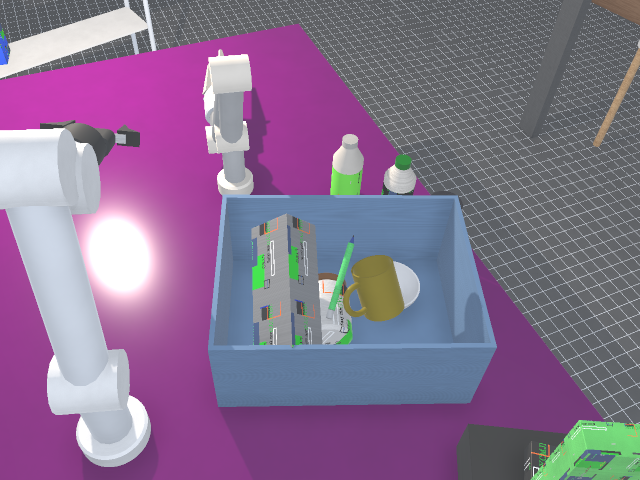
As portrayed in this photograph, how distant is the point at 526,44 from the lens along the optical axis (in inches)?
116.28

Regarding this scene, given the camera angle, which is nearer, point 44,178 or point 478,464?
point 44,178

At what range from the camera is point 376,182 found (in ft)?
4.321

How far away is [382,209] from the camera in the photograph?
1066mm

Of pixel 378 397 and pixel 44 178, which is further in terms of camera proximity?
pixel 378 397

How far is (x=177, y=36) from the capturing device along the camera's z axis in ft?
9.436

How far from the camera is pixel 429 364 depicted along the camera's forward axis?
88.9 cm

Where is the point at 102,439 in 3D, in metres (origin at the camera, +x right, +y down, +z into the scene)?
(-0.308, 0.283, 0.873)

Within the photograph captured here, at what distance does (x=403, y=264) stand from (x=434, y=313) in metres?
0.103

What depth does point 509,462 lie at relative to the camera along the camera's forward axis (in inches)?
33.10

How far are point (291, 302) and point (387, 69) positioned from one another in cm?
210.8

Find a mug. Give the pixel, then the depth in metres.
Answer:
(375, 289), 0.975 metres

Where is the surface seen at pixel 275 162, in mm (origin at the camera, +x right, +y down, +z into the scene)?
(-97, -169, 1346)

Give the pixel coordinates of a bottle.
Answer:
(347, 168)

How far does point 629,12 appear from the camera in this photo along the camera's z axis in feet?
10.261

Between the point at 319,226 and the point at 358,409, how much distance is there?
0.321 m

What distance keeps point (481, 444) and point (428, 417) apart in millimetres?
125

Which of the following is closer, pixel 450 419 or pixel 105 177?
pixel 450 419

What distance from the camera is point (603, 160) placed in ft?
7.916
